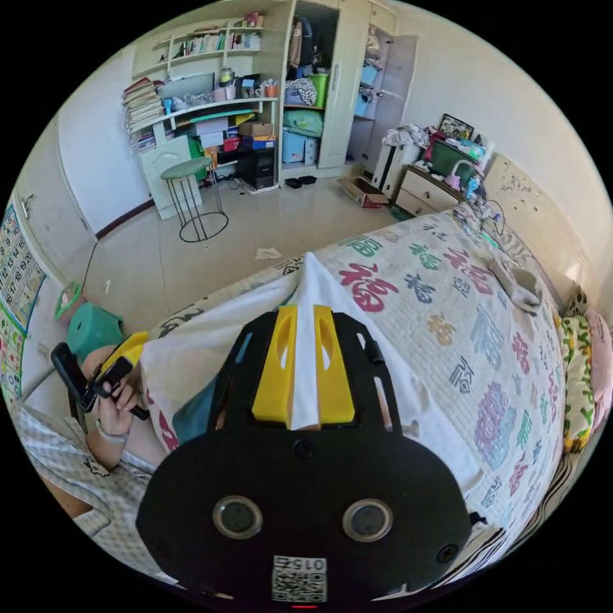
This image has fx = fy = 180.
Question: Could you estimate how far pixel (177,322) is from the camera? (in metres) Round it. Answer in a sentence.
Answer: The distance between the lens and pixel (177,322) is 0.26 m.

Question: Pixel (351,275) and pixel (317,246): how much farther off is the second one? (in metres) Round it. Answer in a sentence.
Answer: Seen from the camera, pixel (317,246) lies further off than pixel (351,275) by about 0.78 m.

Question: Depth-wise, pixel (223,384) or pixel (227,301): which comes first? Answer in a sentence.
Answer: Between pixel (223,384) and pixel (227,301), the lens is nearest to pixel (223,384).

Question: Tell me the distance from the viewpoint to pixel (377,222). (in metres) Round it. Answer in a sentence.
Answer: From where the picture was taken, pixel (377,222) is about 1.41 m away.

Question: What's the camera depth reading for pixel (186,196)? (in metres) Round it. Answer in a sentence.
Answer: The z-distance from the camera to pixel (186,196) is 1.17 m.

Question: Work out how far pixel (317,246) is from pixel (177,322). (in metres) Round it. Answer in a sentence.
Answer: Pixel (177,322) lies at a distance from pixel (317,246) of about 1.03 m.

